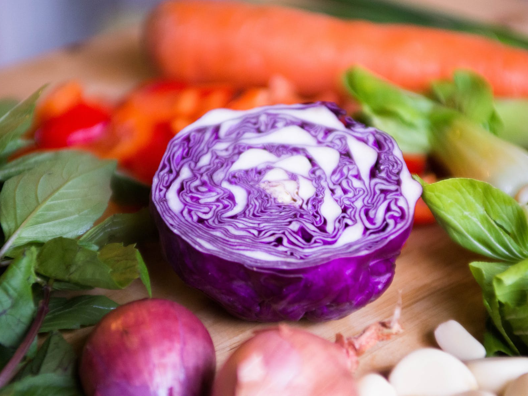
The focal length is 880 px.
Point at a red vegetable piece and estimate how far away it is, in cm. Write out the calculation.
Pixel: (73, 127)
Edges: (36, 140), (109, 113)
Size in pixels = sqrt((109 - 36)**2 + (140 - 113)**2) = 78 px
True size ~ 4.4 cm
Distance from the camera = focal length * true size / size in pixels = 880 * 4.4 / 78 = 49.6 cm
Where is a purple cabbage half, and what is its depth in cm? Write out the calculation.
Pixel: (285, 211)
Edges: (152, 198), (410, 222)
Size in pixels = sqrt((410 - 152)**2 + (222 - 198)**2) = 259 px
True size ~ 10.7 cm
Distance from the camera = focal length * true size / size in pixels = 880 * 10.7 / 259 = 36.4 cm
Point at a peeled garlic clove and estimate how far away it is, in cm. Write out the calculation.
Pixel: (459, 341)
Edges: (437, 327), (483, 357)
Size in pixels = sqrt((483 - 437)**2 + (357 - 327)**2) = 55 px
True size ~ 2.2 cm
Distance from the camera = focal length * true size / size in pixels = 880 * 2.2 / 55 = 35.2 cm
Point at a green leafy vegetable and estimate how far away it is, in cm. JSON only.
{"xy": [447, 128], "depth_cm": 44.3}
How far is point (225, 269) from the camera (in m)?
0.342
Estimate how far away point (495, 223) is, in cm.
37.8
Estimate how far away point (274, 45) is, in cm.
55.6
